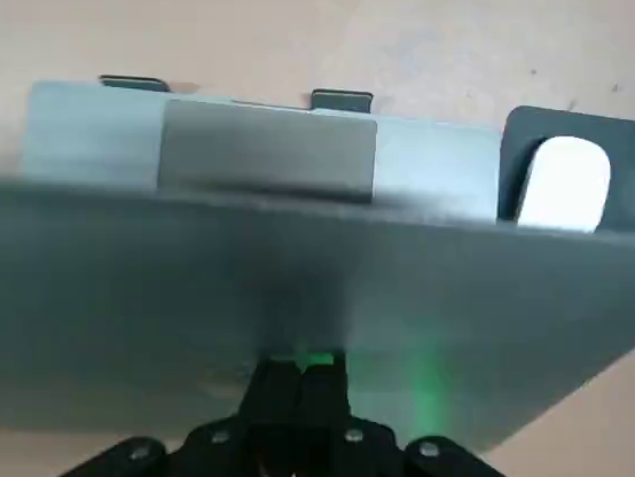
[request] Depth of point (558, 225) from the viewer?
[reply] 12.0 inches
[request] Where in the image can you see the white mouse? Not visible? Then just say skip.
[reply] (562, 182)
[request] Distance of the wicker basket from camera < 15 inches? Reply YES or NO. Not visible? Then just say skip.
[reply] skip
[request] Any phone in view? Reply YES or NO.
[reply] NO
